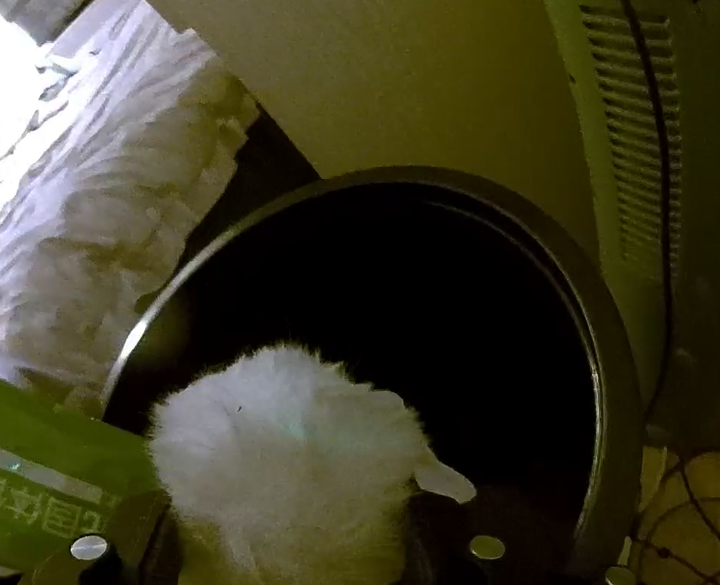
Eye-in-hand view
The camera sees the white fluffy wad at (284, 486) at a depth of 4 inches.
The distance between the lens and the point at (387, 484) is 4 inches.
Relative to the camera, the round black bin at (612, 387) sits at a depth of 5 inches.
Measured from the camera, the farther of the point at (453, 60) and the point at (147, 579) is the point at (453, 60).
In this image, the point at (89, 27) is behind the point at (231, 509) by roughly 56 inches.
